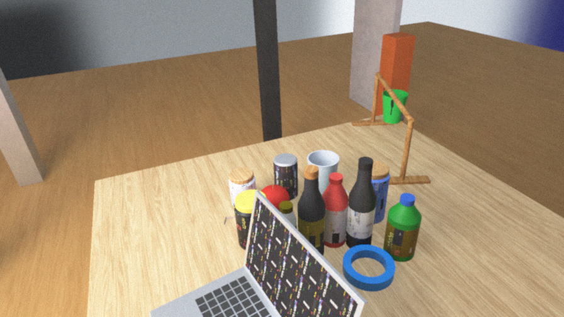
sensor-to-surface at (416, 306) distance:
71 centimetres.
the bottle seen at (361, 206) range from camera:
78 centimetres.
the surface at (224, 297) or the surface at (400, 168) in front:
The surface at (224, 297).
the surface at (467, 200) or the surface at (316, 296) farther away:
The surface at (467, 200).
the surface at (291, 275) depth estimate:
64 centimetres.
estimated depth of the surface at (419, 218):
77 centimetres.
